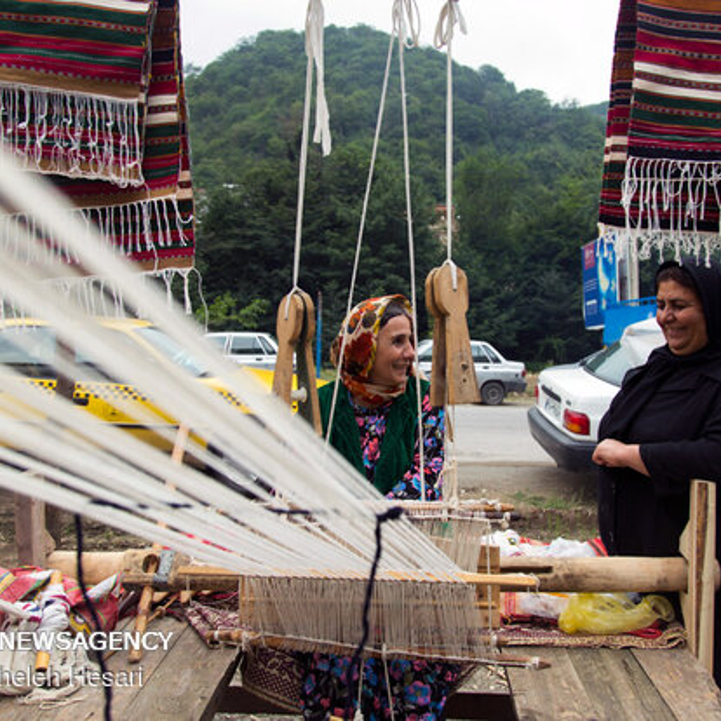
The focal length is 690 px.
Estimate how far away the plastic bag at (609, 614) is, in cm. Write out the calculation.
Endpoints: (559, 614), (674, 614)
Physical size ≈ 31.6 cm
Size in the image = 674 − 559 = 115 px
Depth = focal length × physical size ÷ size in the image = 690 × 31.6 ÷ 115 = 189.6 cm
